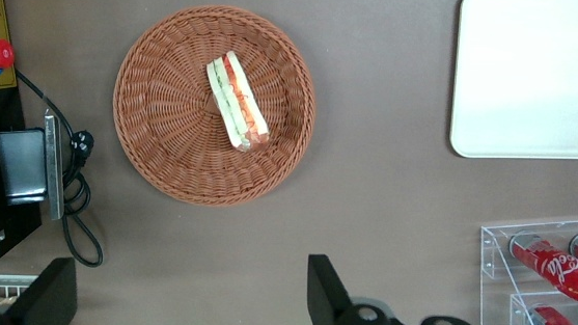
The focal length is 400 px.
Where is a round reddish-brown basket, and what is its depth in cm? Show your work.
Pixel: (158, 113)
Opposite edges: (113, 105), (314, 105)
Size in the image = 314 - 113 = 201 px
True size ~ 29.1 cm
Distance = focal length * true size / size in the image = 400 * 29.1 / 201 = 57.9 cm
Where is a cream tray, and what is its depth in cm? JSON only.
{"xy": [516, 72], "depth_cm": 62.0}
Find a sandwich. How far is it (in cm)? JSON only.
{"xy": [239, 103], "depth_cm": 53.7}
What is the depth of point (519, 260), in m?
0.66
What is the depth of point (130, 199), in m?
0.65
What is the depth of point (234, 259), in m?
0.67
